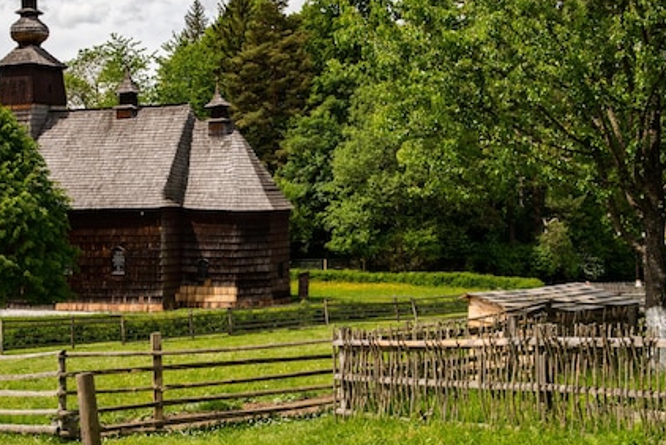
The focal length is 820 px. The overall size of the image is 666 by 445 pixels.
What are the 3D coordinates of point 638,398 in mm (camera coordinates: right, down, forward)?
(3990, 2305, 11169)

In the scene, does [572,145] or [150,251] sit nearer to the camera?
[572,145]

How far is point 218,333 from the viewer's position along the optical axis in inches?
1221

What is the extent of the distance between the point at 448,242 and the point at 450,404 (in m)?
39.0

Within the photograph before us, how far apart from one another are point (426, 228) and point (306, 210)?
8.98m

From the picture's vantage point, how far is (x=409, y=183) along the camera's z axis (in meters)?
48.9

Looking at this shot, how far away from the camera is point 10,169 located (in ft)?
101

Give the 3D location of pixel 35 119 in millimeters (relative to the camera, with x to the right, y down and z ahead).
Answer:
(-15907, -5531, 42933)

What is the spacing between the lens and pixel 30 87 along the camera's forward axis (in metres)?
43.1

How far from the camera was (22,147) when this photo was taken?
31687 millimetres

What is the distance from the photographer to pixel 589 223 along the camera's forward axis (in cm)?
5173

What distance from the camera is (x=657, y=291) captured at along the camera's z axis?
16.7m

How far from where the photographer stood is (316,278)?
2018 inches

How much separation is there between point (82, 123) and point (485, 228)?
2571 centimetres

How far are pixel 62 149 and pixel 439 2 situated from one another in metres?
28.3

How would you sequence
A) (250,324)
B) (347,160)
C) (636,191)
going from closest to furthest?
(636,191) < (250,324) < (347,160)

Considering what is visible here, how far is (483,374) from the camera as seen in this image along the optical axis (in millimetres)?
12541

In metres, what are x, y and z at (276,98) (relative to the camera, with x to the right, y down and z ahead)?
(-4.38, -9.67, 63.94)

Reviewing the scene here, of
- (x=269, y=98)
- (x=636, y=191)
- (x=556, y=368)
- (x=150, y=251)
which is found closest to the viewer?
(x=556, y=368)

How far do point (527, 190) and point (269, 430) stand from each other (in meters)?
41.9

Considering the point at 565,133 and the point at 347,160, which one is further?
the point at 347,160

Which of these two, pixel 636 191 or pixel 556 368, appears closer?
pixel 556 368

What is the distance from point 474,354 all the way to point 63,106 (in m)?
37.0
